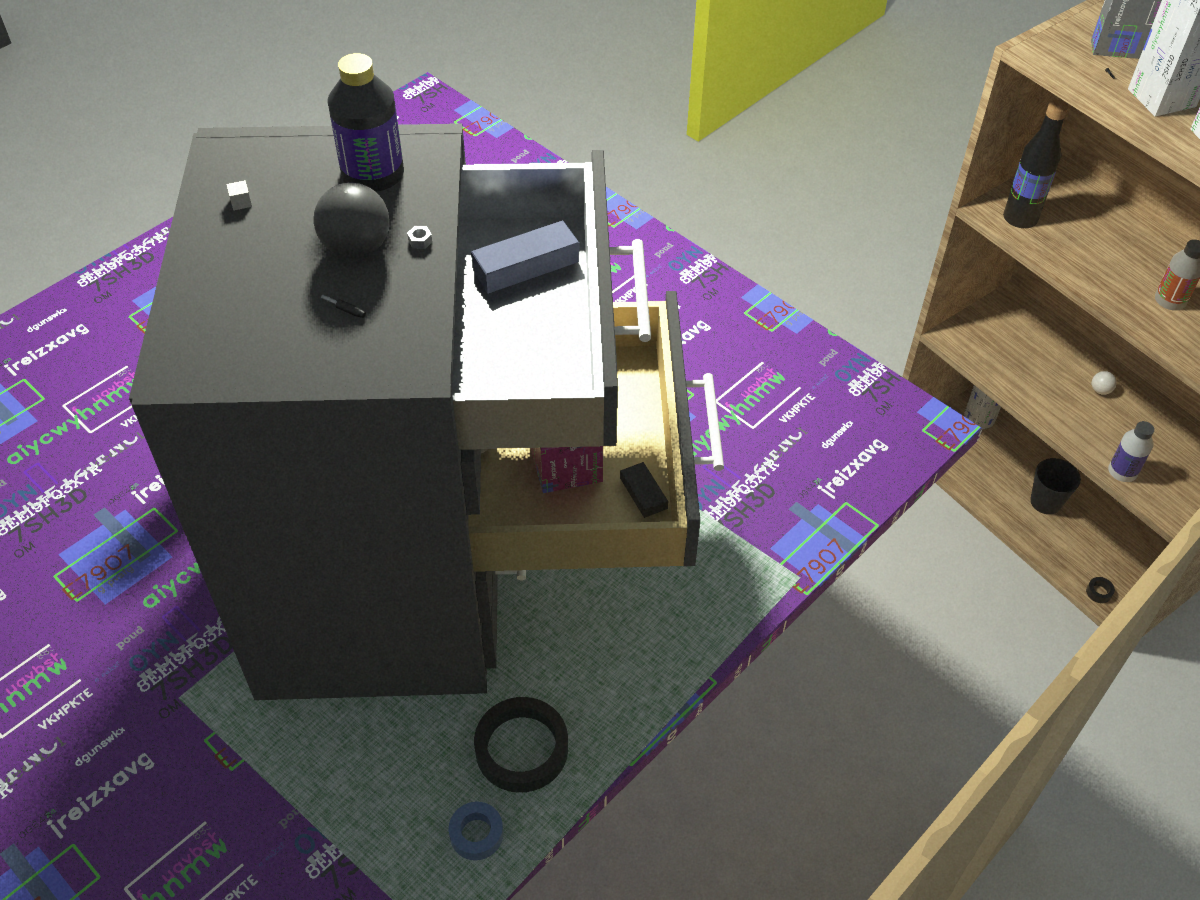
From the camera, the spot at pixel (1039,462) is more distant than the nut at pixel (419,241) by 1.54 meters.
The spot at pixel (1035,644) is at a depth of 2.48 meters.
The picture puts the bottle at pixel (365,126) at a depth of 1.19 meters.
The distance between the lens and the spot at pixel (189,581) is 1.58 meters.
